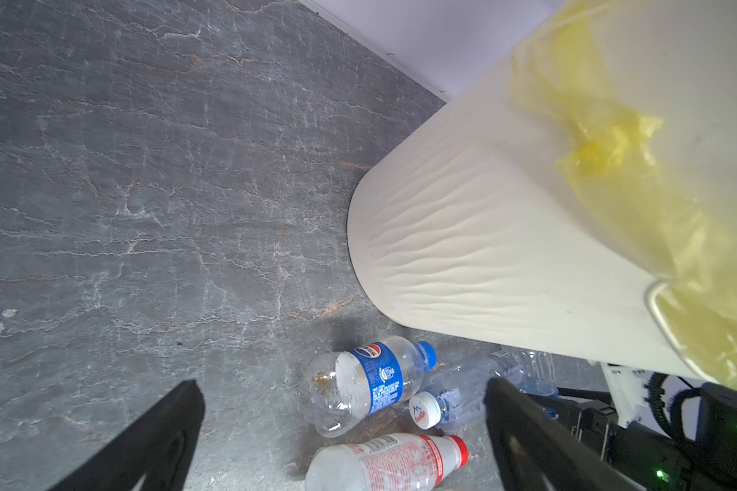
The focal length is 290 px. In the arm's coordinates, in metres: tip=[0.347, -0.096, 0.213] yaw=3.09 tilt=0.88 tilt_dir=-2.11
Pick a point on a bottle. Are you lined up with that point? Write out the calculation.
Bottle: at (359, 381)
Where the gripper would land if lowered straight down: (225, 352)
Error right in the image ~ 0.104 m
Error up in the image ~ -0.023 m
Image right, in the arm's axes = (cos(yaw), sin(yaw)) = (cos(3.09), sin(3.09)) = (-0.999, 0.052)
Image up, in the arm's axes = (-sin(yaw), cos(yaw)) = (-0.052, -0.999)
Move = error right * image right + error up * image up = 0.104 * (-0.999, 0.052) + (-0.023) * (-0.052, -0.999) = (-0.103, 0.028) m
Goal = tip + move = (0.347, -0.096) + (-0.103, 0.028) = (0.244, -0.068) m
Length of the move = sqrt((-0.103)**2 + 0.028**2) = 0.107 m
Lined up (within 0.02 m)? 0.107 >= 0.02, so no
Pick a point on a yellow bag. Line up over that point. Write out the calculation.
Yellow bag: at (671, 233)
Where the gripper would land if lowered straight down: (225, 352)
Error right in the image ~ 0.106 m
Error up in the image ~ 0.053 m
Image right, in the arm's axes = (cos(yaw), sin(yaw)) = (cos(3.09), sin(3.09)) = (-0.999, 0.052)
Image up, in the arm's axes = (-sin(yaw), cos(yaw)) = (-0.052, -0.999)
Move = error right * image right + error up * image up = 0.106 * (-0.999, 0.052) + 0.053 * (-0.052, -0.999) = (-0.109, -0.047) m
Goal = tip + move = (0.347, -0.096) + (-0.109, -0.047) = (0.238, -0.143) m
Length of the move = sqrt((-0.109)**2 + (-0.047)**2) = 0.119 m
Already lined up (within 0.02 m)? 0.119 >= 0.02, so no
